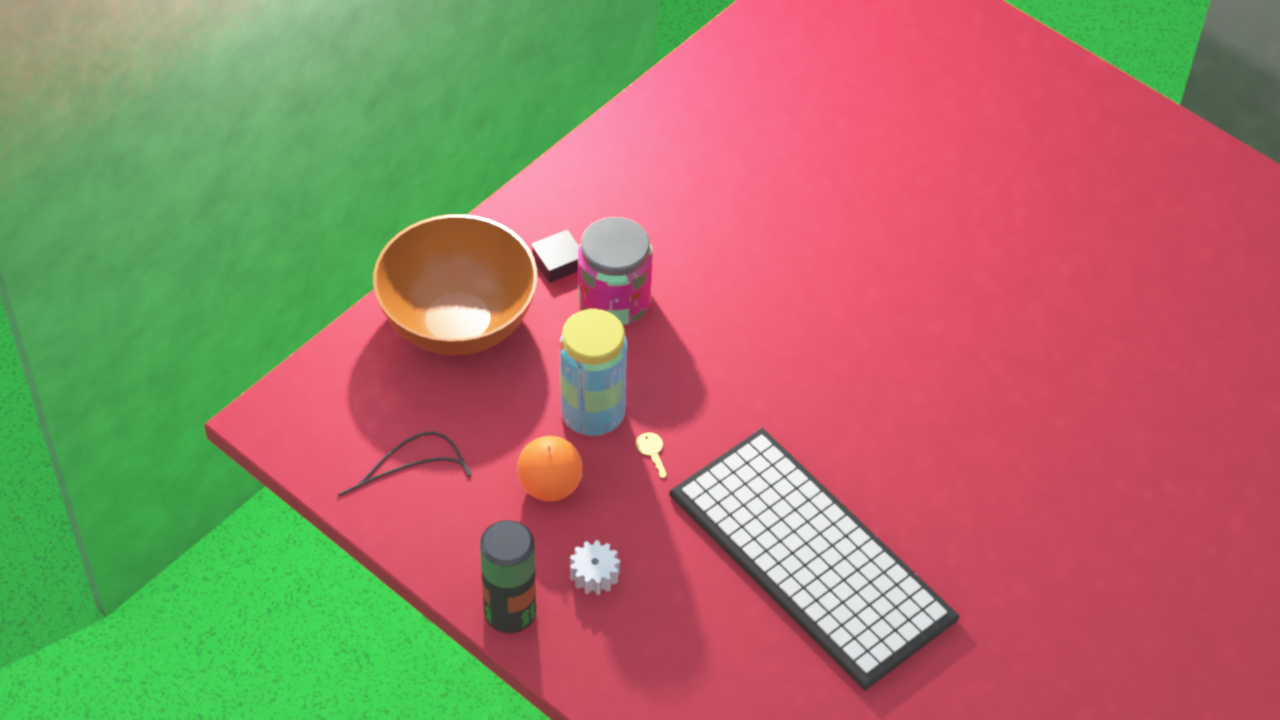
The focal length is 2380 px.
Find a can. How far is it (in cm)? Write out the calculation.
Pixel: (508, 576)
Endpoints: (482, 577), (535, 575)
Span in the image = √((535 - 482)² + (577 - 575)²) = 53 px
True span ≈ 5.2 cm
Depth = focal length × true span / span in the image = 2380 × 5.2 / 53 = 233.5 cm
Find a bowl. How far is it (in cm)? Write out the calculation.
Pixel: (455, 283)
Endpoints: (374, 285), (535, 285)
Span in the image = 535 - 374 = 161 px
True span ≈ 17.6 cm
Depth = focal length × true span / span in the image = 2380 × 17.6 / 161 = 260.2 cm
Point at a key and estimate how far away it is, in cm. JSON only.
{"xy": [651, 449], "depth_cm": 252.9}
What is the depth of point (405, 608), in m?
3.278
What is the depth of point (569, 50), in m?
3.374
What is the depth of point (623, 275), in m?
2.564
